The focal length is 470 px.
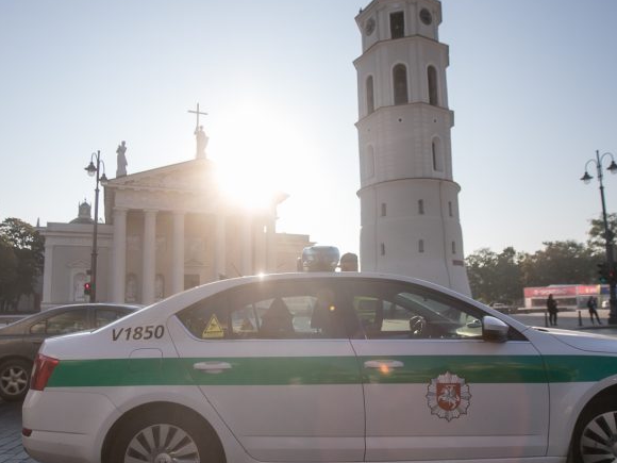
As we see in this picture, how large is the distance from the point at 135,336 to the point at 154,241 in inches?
1816

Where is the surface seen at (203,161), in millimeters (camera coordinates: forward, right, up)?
(48499, -10637, 7035)

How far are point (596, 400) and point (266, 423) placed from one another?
2406 millimetres

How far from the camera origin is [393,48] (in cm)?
4021

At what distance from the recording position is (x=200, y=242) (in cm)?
5152

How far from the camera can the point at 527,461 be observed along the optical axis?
3.26 m

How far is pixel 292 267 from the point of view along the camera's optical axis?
56335mm

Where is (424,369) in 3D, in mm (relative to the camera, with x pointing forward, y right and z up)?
(3291, 819, -977)

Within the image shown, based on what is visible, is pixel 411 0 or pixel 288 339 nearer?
pixel 288 339

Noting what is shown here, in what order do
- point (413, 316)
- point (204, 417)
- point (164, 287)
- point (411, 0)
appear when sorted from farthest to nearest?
1. point (164, 287)
2. point (411, 0)
3. point (413, 316)
4. point (204, 417)

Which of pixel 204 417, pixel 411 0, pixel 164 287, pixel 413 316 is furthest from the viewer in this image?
pixel 164 287

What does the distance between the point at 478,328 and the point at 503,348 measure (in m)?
0.27

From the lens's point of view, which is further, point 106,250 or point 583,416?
point 106,250

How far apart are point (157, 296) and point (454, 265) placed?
28.4m

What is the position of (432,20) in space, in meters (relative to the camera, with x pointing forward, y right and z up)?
(42.12, 10.80, 18.27)

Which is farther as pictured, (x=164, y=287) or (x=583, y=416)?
(x=164, y=287)

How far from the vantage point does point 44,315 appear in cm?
814

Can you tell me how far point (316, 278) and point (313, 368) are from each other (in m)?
0.76

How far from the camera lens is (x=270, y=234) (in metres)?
51.1

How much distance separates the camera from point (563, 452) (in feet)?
10.8

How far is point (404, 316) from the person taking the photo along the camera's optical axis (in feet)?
12.7

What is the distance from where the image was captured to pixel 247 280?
3.80 metres

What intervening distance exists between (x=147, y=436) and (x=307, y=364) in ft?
4.03
